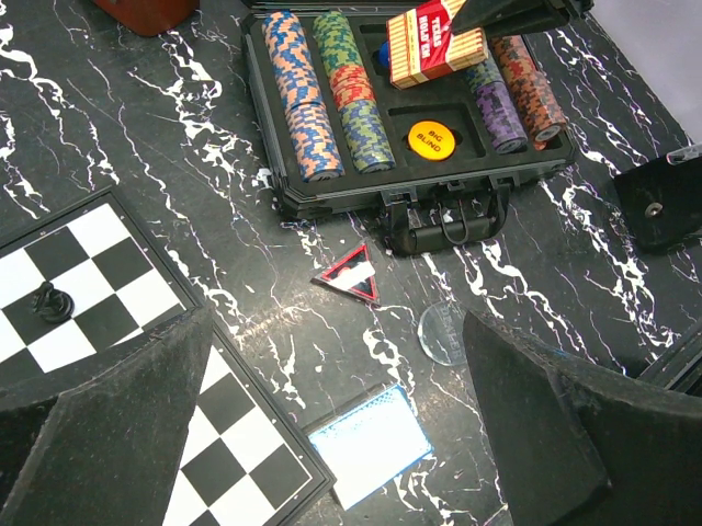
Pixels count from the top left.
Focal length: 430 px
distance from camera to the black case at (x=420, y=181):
41.0 cm
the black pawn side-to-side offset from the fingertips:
21.2 cm left
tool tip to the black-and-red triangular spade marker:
26.6 cm
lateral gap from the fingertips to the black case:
7.5 cm right
